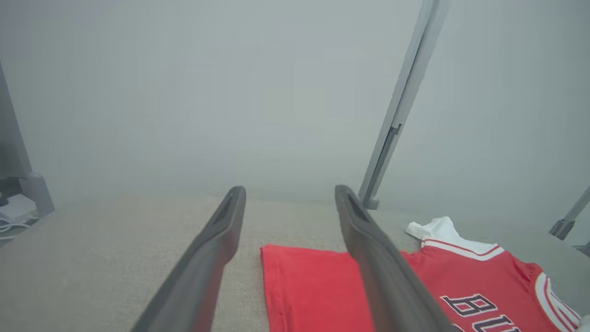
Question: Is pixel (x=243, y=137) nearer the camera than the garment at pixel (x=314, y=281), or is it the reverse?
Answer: the garment at pixel (x=314, y=281)

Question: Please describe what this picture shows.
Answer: The picture shows two dark gripper fingers above a pale surface on which a red jersey with white trim and dark lettering lies, with grey posts and a plain pale backdrop behind.

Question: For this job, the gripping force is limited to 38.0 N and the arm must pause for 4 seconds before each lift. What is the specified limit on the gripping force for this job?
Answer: The gripping force is limited to 38.0 N.

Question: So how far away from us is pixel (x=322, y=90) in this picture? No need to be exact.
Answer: Around 62 cm.

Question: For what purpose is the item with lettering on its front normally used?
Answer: It is normally worn on the upper body as a sports jersey.

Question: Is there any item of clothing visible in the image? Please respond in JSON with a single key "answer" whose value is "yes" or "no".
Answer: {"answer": "yes"}

